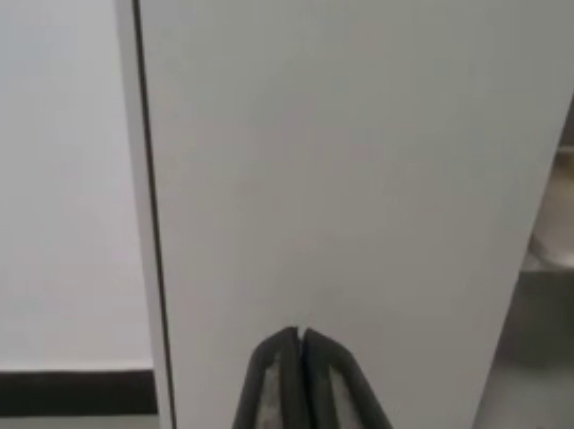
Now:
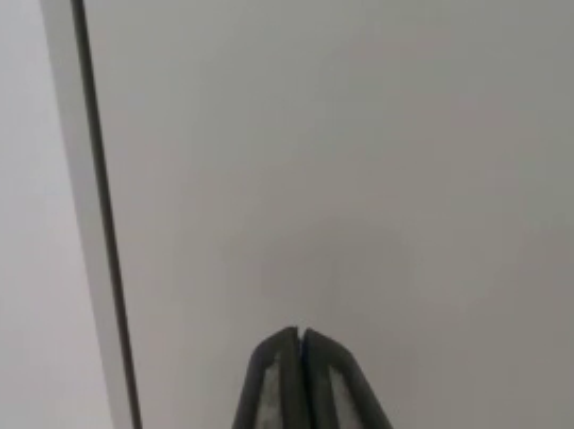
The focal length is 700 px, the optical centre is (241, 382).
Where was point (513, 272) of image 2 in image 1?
[425, 133]
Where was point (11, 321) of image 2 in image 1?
[54, 235]
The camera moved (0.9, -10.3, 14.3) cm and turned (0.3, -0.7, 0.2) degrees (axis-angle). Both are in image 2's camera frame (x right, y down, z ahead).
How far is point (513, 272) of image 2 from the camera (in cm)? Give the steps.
Same point in image 1: (425, 133)
Lens distortion: small
With the camera's turn undone = (425, 133) rotated by (-0.3, 0.7, -0.2) degrees = (433, 136)
Shift in y = 136 - 272 = -136 px
Pixels from centre = 136 - 382 = -246 px
Depth = (focal length * move down - pixels from centre * move ahead) / shift = (700 * (-10.3) - (-246) * 14.3) / (-136) = (-7210 - (-3517.8)) / (-136) = -3692.2 / (-136) = 27.1 cm
